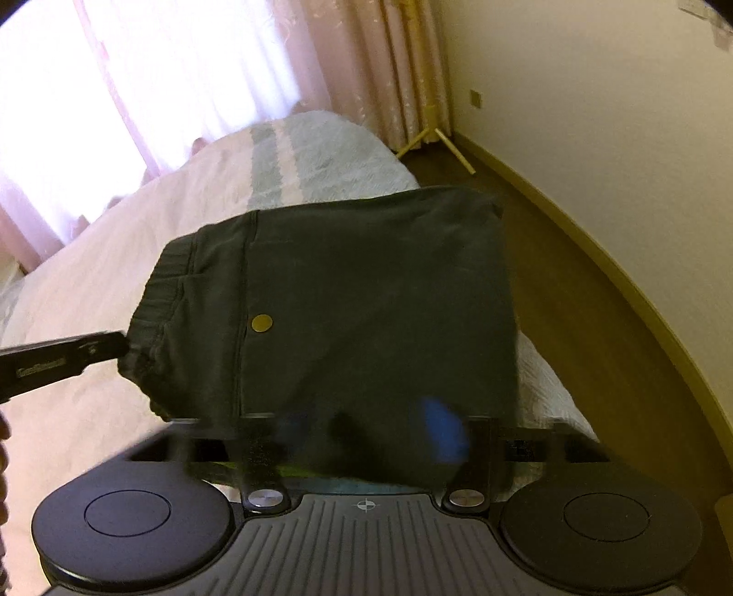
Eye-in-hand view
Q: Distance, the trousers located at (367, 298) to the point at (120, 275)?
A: 70.1 cm
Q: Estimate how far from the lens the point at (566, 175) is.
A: 109.1 cm
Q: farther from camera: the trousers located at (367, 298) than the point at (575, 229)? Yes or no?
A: No
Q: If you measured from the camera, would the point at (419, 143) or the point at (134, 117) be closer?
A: The point at (134, 117)
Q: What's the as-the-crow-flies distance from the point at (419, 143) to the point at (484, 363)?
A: 180.4 cm
